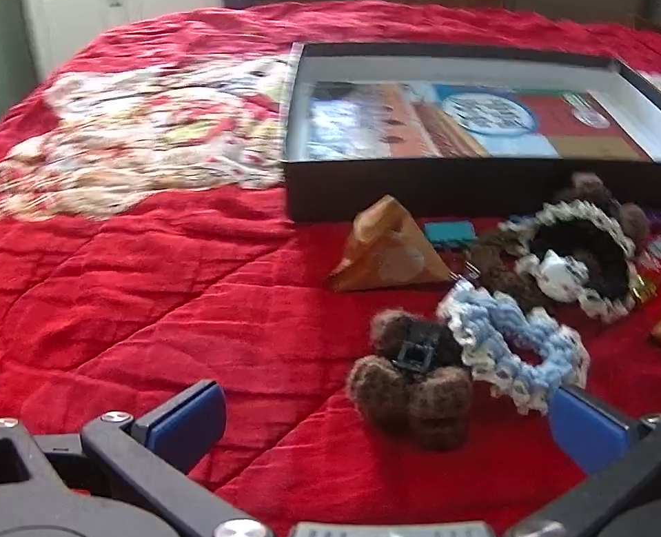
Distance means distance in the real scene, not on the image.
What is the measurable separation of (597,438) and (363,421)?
0.108 meters

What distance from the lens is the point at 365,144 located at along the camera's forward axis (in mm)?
350

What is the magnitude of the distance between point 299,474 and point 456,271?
0.424 feet

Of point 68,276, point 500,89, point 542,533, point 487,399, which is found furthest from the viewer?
point 500,89

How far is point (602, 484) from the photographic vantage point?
0.221 ft

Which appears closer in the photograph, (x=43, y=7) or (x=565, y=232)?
(x=565, y=232)

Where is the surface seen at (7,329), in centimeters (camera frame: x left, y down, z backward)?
(17.7, 3.3, -23.8)

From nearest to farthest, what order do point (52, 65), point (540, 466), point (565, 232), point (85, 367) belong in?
point (540, 466), point (85, 367), point (565, 232), point (52, 65)

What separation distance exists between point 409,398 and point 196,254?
0.498 feet

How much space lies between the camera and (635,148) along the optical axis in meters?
0.348

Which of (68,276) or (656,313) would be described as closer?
(656,313)

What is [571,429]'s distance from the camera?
0.114 meters

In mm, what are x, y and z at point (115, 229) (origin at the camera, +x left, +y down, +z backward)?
(134, -23, -298)

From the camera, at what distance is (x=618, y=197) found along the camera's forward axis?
0.283 metres

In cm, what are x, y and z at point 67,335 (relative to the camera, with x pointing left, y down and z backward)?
(13.4, 3.4, -23.6)

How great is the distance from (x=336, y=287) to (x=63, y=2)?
6.684 feet

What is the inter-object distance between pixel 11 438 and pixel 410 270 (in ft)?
0.628

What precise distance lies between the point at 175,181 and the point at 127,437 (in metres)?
0.264

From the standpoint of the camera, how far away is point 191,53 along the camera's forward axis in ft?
1.749

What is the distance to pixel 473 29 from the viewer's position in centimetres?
58.9

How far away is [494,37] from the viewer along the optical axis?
21.76 inches

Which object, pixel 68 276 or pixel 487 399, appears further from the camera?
pixel 68 276

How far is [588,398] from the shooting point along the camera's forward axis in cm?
11.5
